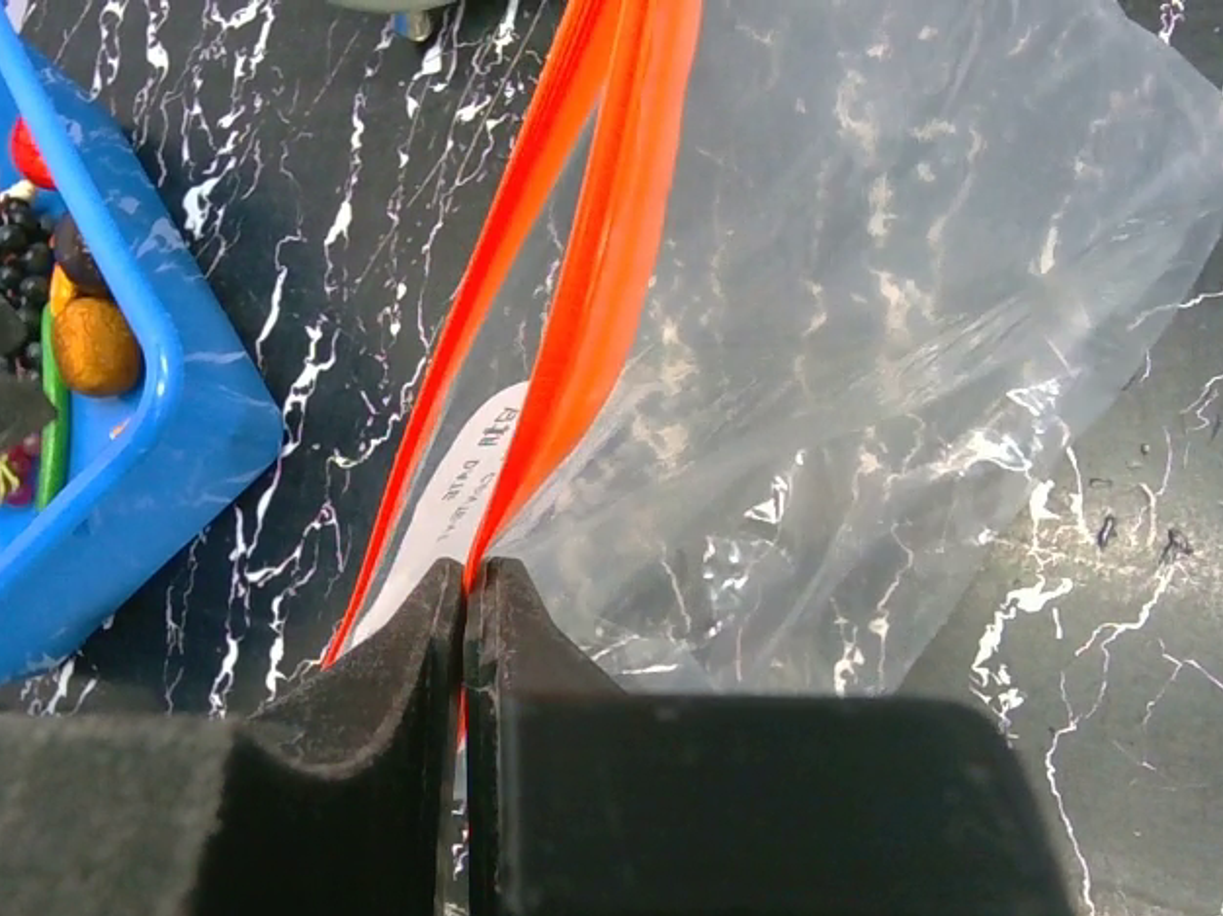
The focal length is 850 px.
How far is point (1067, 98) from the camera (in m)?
0.35
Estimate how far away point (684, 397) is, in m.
0.40
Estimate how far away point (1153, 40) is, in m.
0.34
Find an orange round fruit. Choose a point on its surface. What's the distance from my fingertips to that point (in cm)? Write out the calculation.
Where the fingertips would meet: pixel (469, 575), depth ~ 14.9 cm
Orange round fruit: pixel (92, 342), depth ~ 52.0 cm
Forward = object depth - fingertip depth = 52.0 - 14.9 = 37.1 cm
Right of the fingertips ~ -25.3 cm
Down from the fingertips ~ -10.0 cm
Distance = sqrt(forward**2 + right**2 + down**2) = sqrt(37.1**2 + (-25.3)**2 + (-10.0)**2) = 46.0 cm
